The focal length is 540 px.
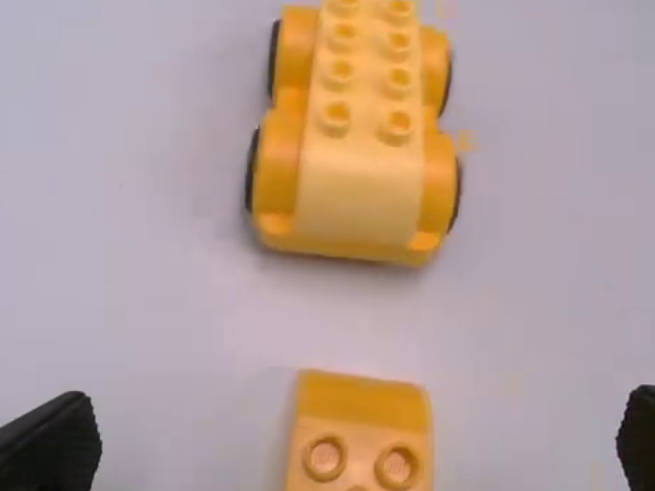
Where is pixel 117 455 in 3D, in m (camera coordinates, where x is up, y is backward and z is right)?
(-0.052, -0.138, -0.052)

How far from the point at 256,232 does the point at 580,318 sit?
106 millimetres

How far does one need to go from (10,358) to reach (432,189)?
120 mm

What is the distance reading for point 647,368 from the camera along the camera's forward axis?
161mm

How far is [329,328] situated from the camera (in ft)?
0.520

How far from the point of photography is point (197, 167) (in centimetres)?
18.1

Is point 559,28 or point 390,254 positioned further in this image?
point 559,28

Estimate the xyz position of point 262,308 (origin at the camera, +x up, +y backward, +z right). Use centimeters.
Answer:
(-1.8, -15.9, -1.8)

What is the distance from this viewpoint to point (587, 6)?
0.808ft

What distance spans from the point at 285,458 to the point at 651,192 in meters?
0.161

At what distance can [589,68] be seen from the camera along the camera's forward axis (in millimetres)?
225

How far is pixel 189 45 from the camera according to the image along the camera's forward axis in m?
0.208

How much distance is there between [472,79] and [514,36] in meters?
0.037

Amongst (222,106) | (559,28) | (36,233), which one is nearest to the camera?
(36,233)

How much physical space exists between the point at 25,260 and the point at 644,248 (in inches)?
7.81

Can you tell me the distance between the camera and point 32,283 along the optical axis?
0.157 metres

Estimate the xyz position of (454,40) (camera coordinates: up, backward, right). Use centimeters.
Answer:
(8.7, -22.4, 5.4)

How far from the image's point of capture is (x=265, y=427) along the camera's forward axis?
14.4 cm

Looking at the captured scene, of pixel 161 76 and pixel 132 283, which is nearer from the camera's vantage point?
pixel 132 283

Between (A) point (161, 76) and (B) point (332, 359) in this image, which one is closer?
(B) point (332, 359)

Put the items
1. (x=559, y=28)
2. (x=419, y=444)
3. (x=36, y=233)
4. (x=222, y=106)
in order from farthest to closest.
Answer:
1. (x=559, y=28)
2. (x=222, y=106)
3. (x=36, y=233)
4. (x=419, y=444)

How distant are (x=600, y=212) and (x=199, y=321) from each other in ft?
0.464

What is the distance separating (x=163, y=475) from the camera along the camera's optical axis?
13.7cm
